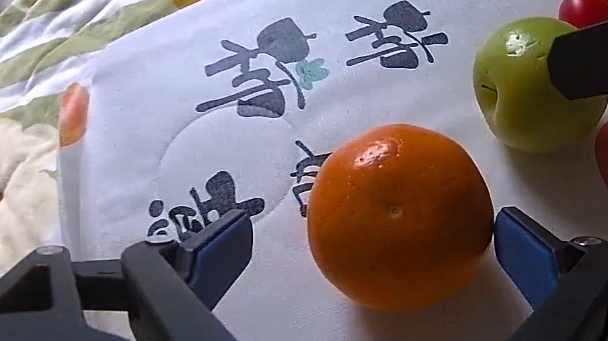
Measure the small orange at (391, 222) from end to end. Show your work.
Actual span ≈ 5.4 cm
Opposite edges: (315, 261), (481, 176)
Span in the image = √((481 − 315)² + (261 − 176)²) = 186 px
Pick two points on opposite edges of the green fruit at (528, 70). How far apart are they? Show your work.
Actual span ≈ 5.1 cm
Opposite edges: (506, 25), (564, 145)
Span in the image = √((564 − 506)² + (145 − 25)²) = 133 px
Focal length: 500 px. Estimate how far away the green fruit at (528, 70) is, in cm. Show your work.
Depth = focal length × actual span ÷ span in the image = 500 × 5.1 ÷ 133 = 19.2 cm
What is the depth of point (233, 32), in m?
0.280
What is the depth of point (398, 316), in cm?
16.6
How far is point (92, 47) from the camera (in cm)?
62.6
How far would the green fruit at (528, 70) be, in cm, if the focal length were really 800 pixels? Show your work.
Depth = focal length × actual span ÷ span in the image = 800 × 5.1 ÷ 133 = 30.7 cm
